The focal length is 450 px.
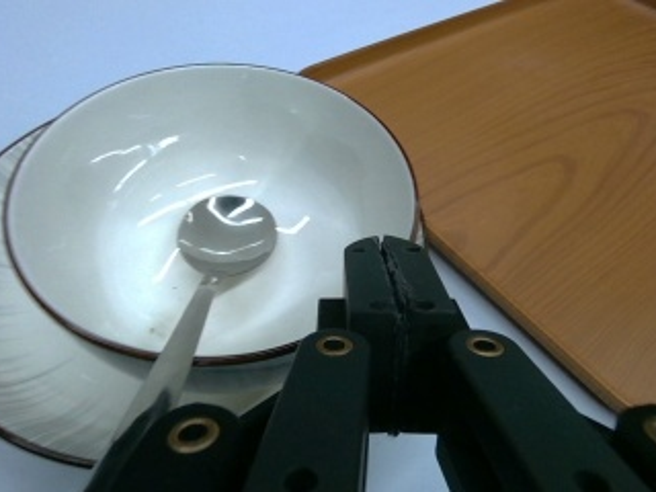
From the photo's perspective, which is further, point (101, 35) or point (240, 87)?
point (101, 35)

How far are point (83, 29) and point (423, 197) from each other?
27.7cm

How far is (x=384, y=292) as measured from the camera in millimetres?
84

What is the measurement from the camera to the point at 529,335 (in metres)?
0.19

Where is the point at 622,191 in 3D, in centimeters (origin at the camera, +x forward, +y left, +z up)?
(24.6, -16.7, 3.1)

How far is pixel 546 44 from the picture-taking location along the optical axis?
0.35 m

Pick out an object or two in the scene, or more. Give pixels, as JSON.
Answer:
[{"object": "metal spoon", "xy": [212, 259]}]

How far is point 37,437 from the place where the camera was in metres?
0.12

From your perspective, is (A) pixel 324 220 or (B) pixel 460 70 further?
(B) pixel 460 70

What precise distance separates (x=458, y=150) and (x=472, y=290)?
0.318 feet

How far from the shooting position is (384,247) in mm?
111

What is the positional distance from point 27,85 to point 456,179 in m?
0.27

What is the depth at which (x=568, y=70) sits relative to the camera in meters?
0.32

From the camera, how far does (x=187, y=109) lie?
16.4cm

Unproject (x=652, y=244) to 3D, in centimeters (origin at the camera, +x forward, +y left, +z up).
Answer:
(22.2, -16.8, 0.0)

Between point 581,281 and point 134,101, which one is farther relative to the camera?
point 581,281

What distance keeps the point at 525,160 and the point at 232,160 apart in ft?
0.57

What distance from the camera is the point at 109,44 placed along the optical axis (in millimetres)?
315
